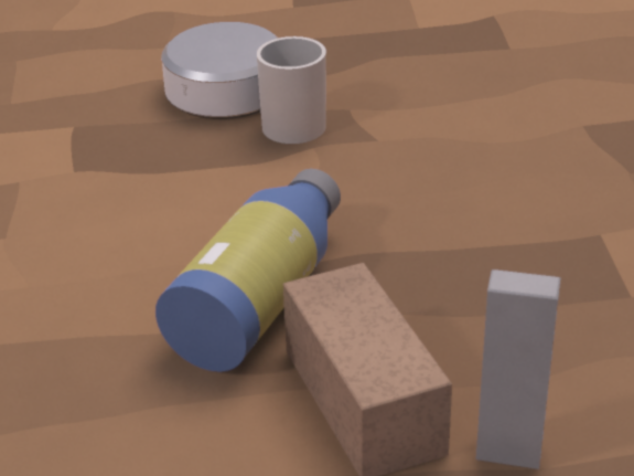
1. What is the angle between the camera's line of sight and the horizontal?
35 deg
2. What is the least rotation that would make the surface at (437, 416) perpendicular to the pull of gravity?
90 deg
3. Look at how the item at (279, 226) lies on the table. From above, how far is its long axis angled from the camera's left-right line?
65 deg
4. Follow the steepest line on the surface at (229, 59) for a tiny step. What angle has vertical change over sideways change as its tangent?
0 deg
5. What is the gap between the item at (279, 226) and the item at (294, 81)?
4 inches
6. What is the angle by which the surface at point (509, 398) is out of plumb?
0 deg
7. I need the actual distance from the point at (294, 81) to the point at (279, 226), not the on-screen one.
7 inches
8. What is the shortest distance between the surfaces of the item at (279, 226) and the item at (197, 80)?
5 inches
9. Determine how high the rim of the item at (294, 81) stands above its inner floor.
2 inches
